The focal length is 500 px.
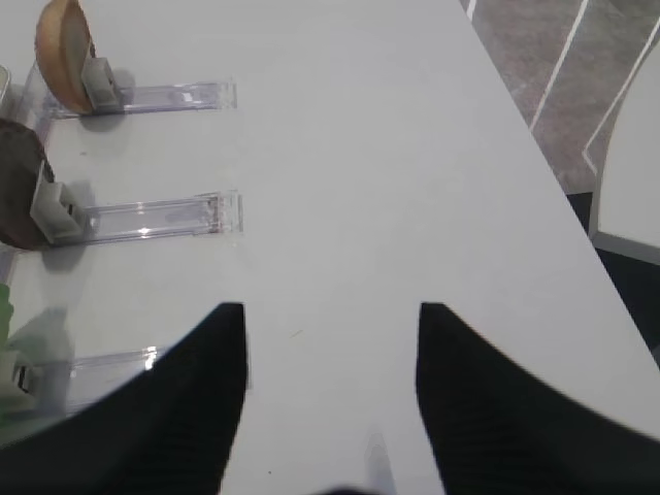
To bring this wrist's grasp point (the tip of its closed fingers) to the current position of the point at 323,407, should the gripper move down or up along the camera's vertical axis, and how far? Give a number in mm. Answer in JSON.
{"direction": "down", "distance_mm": 84}

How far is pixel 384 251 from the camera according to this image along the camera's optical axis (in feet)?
1.270

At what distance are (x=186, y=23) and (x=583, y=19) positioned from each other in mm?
1929

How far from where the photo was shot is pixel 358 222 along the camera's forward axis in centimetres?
40.4

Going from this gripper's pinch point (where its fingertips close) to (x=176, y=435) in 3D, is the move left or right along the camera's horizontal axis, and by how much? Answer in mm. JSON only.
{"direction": "left", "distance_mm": 22}

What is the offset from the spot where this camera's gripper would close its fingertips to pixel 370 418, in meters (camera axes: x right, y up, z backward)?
(0.024, -0.089, -0.188)

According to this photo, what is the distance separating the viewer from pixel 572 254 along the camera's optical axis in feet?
1.290

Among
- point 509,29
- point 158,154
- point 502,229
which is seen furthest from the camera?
point 509,29

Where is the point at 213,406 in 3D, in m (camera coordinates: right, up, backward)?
(-0.022, -0.032, -0.093)

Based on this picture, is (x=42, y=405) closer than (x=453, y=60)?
Yes

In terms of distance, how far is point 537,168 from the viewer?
449 mm

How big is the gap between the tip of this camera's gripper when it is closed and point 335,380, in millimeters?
214

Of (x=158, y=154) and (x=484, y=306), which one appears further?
(x=158, y=154)

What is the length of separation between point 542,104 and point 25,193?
1637mm

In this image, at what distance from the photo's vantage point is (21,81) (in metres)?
0.489

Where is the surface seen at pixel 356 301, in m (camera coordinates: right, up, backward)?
(0.017, -0.050, -0.359)

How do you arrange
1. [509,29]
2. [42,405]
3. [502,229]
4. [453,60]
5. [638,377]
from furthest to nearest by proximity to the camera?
[509,29] > [453,60] > [502,229] > [638,377] > [42,405]

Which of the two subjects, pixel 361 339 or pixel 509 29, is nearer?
pixel 361 339

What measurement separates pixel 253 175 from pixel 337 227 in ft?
0.294

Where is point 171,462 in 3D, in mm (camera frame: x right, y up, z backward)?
(-22, -31, -69)

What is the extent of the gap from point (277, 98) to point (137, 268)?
22.0 centimetres

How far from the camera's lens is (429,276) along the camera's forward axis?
37.5cm

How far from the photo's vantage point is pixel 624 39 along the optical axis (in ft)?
6.301

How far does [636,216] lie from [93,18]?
0.607 meters

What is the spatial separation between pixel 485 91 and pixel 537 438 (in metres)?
0.498

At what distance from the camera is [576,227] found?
409mm

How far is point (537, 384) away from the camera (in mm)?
83
